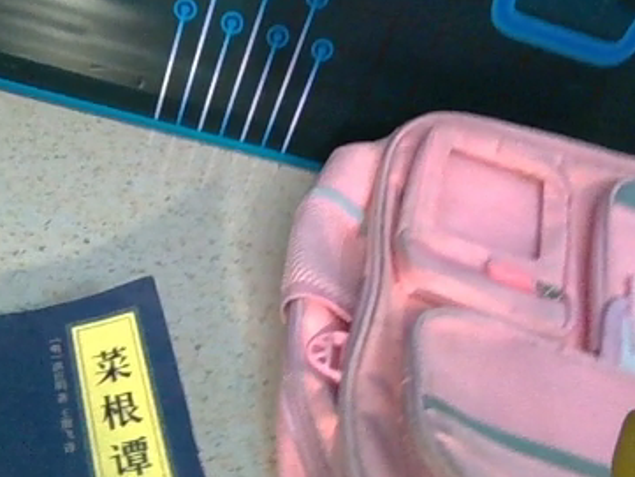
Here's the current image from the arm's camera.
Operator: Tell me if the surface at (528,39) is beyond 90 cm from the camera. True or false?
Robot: False
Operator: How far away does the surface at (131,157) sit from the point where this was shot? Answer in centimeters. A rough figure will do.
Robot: It's about 48 cm away.
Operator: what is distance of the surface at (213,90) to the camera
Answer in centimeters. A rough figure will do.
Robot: Its depth is about 54 cm.
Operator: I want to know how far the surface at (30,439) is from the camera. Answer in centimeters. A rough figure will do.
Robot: Depth: 28 cm.
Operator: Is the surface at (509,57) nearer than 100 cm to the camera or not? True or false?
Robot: True
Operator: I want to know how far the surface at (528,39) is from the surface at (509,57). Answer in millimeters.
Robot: Approximately 19 mm.
